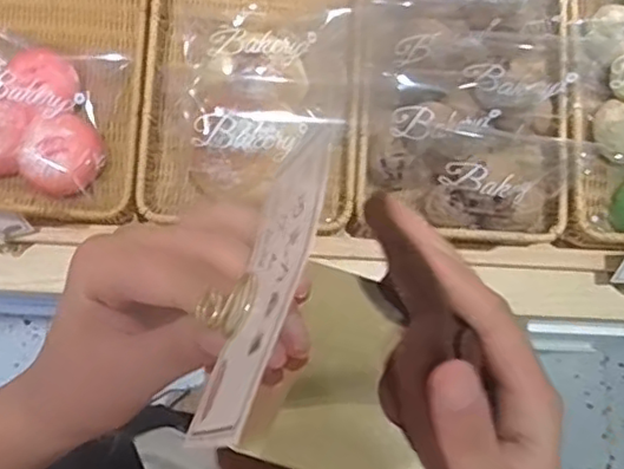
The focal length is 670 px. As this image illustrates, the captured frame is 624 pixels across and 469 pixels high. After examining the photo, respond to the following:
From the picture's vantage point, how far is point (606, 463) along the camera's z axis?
146.7 centimetres

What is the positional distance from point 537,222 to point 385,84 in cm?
20.0

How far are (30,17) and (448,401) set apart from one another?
2.091 feet

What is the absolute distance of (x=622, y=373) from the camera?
4.942ft

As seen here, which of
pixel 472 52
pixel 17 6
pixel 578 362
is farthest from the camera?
pixel 578 362

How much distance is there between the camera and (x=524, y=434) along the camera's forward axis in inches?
9.12

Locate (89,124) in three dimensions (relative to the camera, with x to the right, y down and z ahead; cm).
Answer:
(-21.3, -10.5, 64.3)

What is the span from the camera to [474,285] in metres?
0.221

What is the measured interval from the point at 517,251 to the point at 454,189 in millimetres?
113

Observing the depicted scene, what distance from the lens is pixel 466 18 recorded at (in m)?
0.615

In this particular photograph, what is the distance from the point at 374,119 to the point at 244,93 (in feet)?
0.410

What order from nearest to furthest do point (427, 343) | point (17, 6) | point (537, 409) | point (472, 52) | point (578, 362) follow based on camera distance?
1. point (427, 343)
2. point (537, 409)
3. point (472, 52)
4. point (17, 6)
5. point (578, 362)

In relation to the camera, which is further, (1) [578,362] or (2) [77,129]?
(1) [578,362]

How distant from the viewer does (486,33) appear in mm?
607

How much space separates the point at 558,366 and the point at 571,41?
101.1cm

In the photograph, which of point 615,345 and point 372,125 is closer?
point 372,125

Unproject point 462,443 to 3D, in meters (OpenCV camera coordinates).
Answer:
(0.046, 0.064, 0.207)

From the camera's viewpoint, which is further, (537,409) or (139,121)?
(139,121)

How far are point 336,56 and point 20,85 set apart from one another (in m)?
0.300

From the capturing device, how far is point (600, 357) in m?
1.517

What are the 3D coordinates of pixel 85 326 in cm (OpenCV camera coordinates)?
(-8.0, 3.2, 23.7)

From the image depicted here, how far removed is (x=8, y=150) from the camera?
0.624 m

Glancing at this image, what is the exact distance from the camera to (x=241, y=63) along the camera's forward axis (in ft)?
2.044
